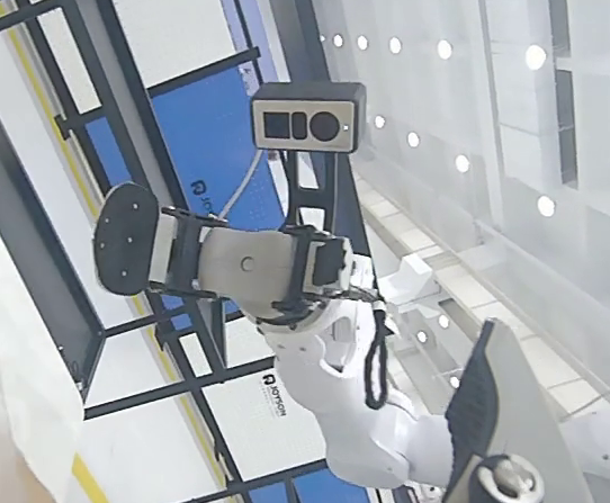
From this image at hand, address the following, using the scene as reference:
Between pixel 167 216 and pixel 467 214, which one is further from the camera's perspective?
pixel 467 214

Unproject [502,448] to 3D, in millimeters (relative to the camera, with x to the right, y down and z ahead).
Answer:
(34, 34, 94)

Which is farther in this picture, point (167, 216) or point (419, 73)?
point (419, 73)

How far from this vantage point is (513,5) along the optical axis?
15.629ft

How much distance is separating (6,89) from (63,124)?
39.5 centimetres

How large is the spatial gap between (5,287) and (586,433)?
680 millimetres

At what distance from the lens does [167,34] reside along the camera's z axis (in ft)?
9.198

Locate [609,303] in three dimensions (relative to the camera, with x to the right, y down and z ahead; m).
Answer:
(2.698, 0.470, 5.157)

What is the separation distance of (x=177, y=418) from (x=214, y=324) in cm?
233.2

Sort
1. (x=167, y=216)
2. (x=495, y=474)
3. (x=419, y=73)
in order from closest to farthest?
1. (x=495, y=474)
2. (x=167, y=216)
3. (x=419, y=73)

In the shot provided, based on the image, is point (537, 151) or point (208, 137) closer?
point (208, 137)

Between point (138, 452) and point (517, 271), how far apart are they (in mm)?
4440

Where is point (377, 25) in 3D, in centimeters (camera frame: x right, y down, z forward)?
(74.6, -237.1, 603.6)

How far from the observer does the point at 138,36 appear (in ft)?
9.124

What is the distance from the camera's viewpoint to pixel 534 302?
18.686 ft

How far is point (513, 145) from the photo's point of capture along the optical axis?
5.301 metres

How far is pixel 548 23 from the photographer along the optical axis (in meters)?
4.682

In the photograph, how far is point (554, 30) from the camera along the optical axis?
186.07 inches

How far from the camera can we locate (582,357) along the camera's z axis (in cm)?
542.5

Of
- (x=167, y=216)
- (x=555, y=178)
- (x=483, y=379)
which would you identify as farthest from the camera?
(x=555, y=178)

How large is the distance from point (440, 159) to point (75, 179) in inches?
169.06

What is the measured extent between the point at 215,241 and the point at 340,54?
657.8 cm

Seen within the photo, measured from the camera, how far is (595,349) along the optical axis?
527.9cm
